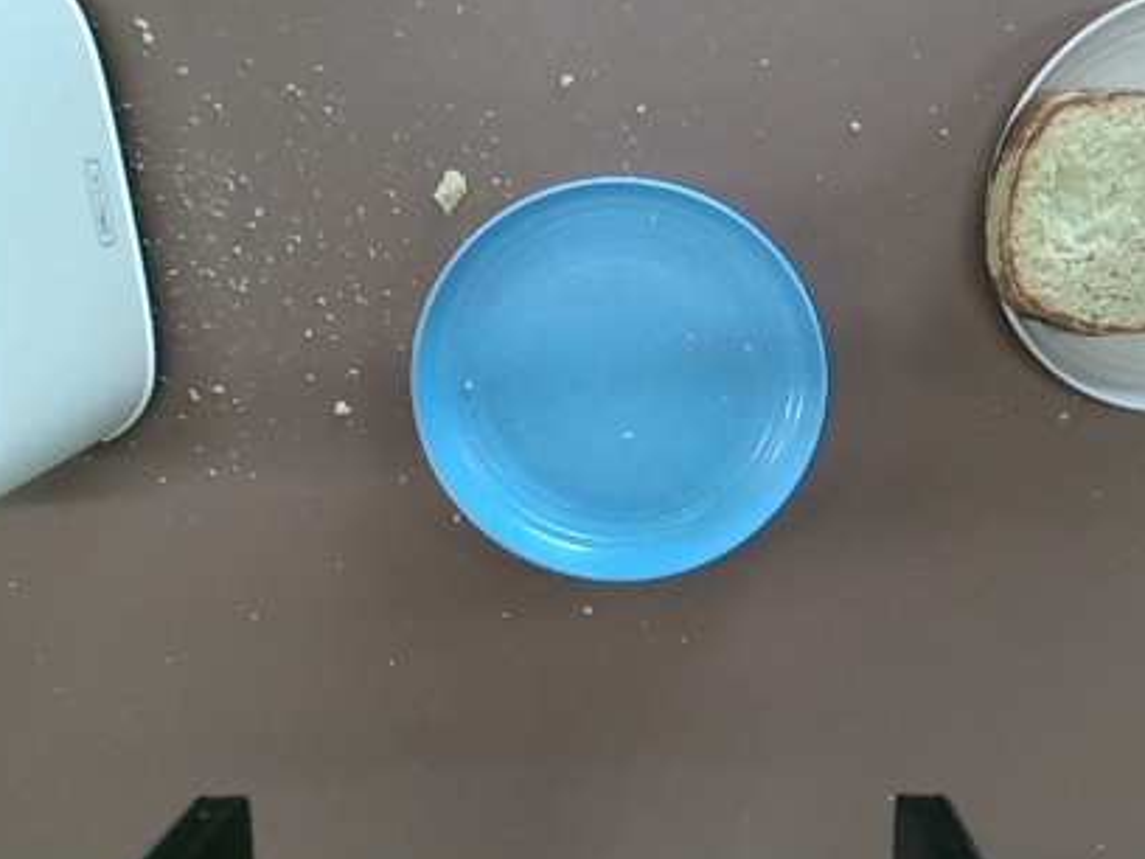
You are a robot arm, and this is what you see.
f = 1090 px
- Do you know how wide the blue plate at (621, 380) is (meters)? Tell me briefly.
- 0.197 m
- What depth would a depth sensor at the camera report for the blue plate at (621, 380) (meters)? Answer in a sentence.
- That's 0.537 m.
